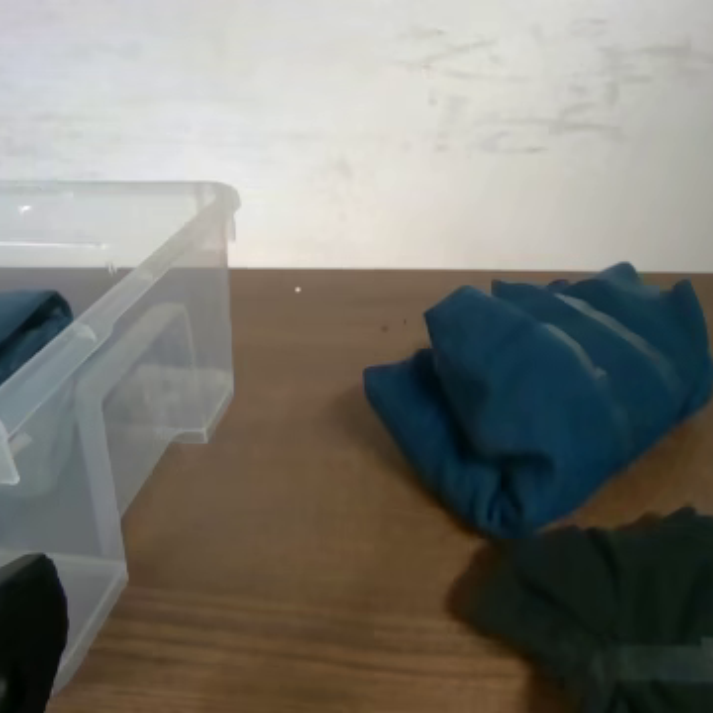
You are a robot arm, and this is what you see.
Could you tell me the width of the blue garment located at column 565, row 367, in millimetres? Maybe 113 mm.
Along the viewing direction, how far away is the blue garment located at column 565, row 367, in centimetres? 30.5 cm or so.
